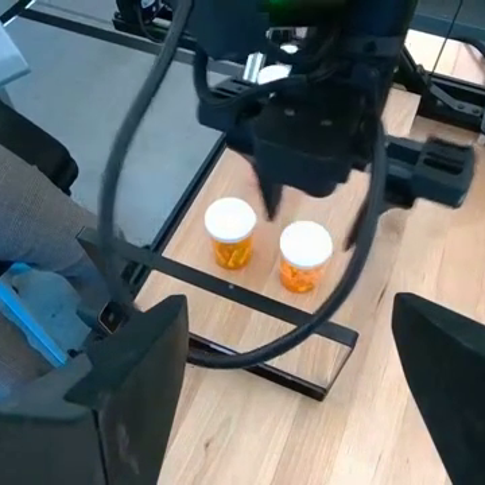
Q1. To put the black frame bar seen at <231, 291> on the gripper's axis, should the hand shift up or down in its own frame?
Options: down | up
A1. down

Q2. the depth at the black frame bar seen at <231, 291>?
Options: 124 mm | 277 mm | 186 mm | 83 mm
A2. 277 mm

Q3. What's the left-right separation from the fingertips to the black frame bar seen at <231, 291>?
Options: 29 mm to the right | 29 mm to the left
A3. 29 mm to the left

